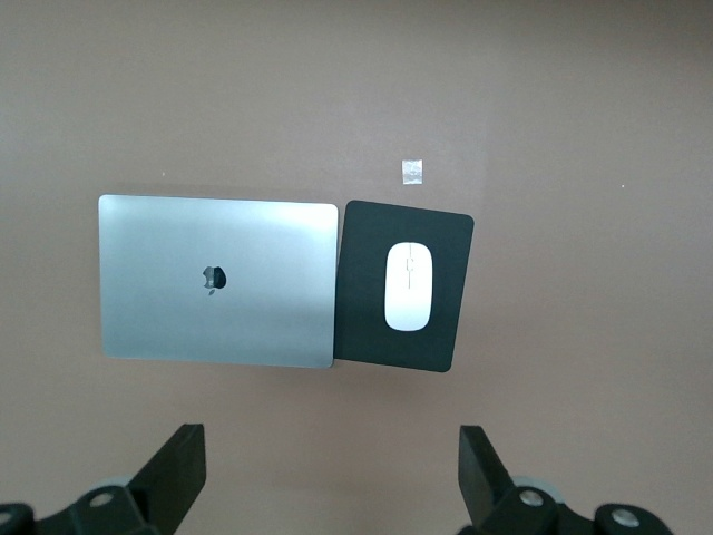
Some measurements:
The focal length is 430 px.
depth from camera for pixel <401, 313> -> 56cm.
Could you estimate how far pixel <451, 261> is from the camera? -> 55cm.
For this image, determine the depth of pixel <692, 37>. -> 52cm.
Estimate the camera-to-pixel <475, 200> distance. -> 54cm.
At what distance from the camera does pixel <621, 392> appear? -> 57cm.
